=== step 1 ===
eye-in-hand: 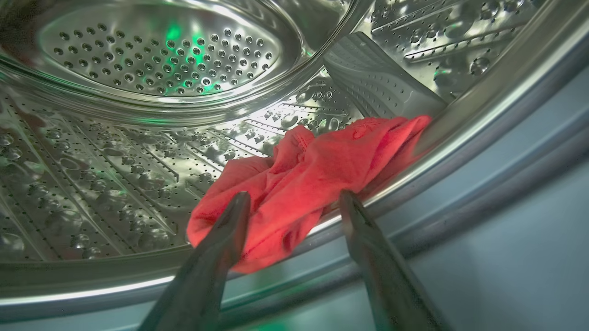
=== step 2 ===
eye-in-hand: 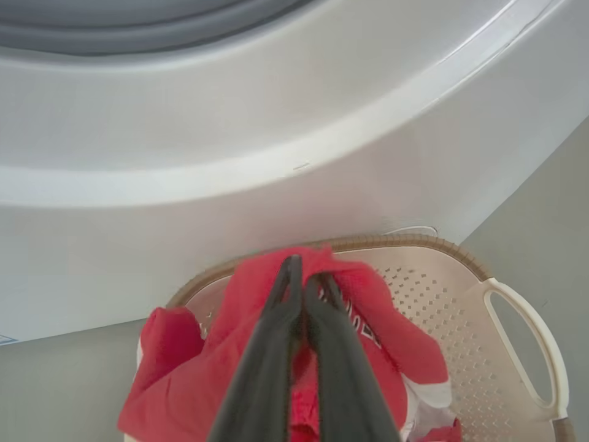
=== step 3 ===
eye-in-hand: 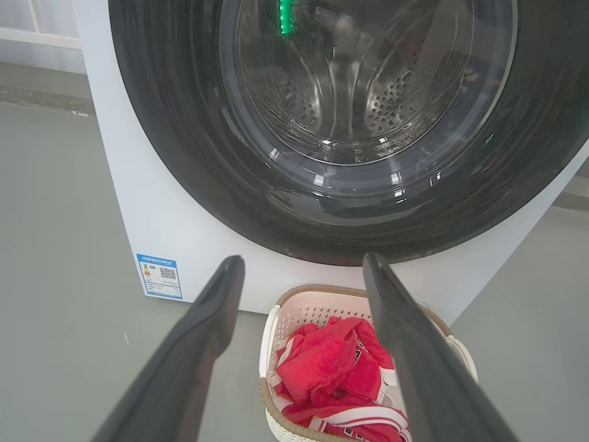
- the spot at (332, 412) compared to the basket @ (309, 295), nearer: spot at (332, 412)
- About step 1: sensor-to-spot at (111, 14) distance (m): 0.25
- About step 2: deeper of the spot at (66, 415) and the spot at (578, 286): spot at (578, 286)
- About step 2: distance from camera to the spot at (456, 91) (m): 0.18
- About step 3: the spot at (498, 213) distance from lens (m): 0.36
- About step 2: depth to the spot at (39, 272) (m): 0.25
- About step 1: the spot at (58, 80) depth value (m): 0.27
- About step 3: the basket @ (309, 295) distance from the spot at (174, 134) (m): 0.34
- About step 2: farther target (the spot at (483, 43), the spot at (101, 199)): spot at (101, 199)
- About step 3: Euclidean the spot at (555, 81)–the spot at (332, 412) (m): 0.49
